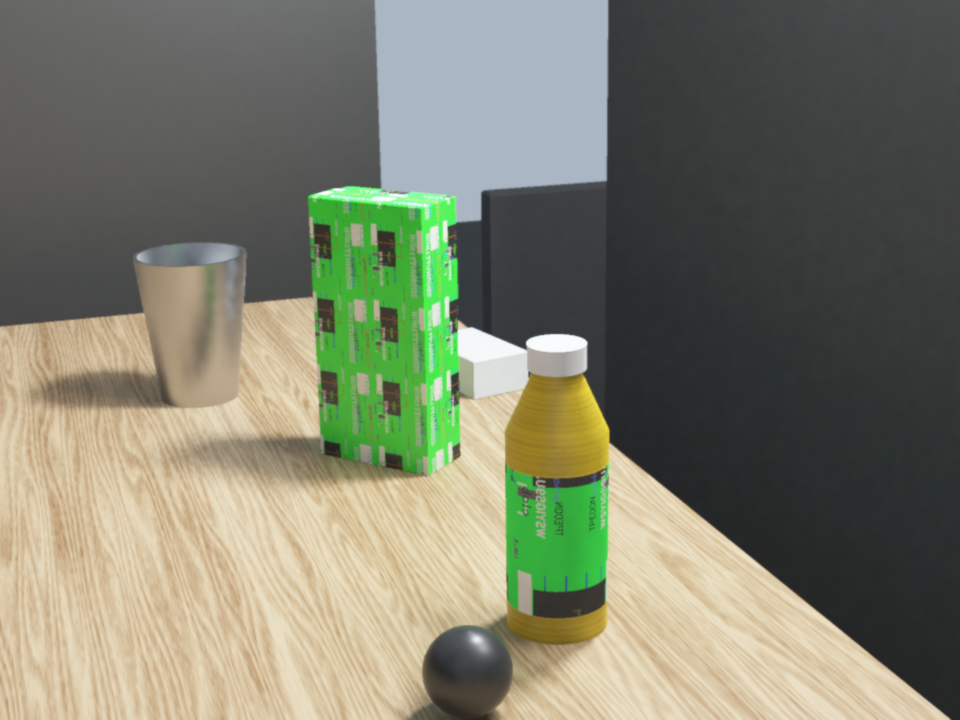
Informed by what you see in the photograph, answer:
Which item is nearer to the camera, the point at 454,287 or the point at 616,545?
the point at 616,545

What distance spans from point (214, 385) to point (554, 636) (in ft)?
1.522

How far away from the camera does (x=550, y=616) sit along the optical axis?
0.763 meters

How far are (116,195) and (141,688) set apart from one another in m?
0.915

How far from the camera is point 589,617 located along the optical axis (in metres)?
0.769

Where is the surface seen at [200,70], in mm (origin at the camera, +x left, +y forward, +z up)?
(290, 1550, 300)

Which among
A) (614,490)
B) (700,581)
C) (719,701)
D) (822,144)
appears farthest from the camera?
(822,144)

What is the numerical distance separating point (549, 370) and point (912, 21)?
446mm

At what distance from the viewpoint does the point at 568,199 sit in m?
2.330

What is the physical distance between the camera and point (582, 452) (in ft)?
2.428

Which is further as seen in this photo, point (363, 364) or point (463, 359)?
point (463, 359)

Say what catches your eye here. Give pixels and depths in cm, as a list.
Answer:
- box (489, 365): 115.3 cm
- bottle (557, 500): 74.5 cm

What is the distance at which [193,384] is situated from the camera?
3.733 ft

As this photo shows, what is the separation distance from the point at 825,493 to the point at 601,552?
18.77 inches

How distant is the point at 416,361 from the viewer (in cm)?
98.0

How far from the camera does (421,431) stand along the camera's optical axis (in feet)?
3.257

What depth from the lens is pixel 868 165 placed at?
1.084 metres

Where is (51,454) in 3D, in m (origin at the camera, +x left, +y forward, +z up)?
(0.302, 1.052, -0.067)
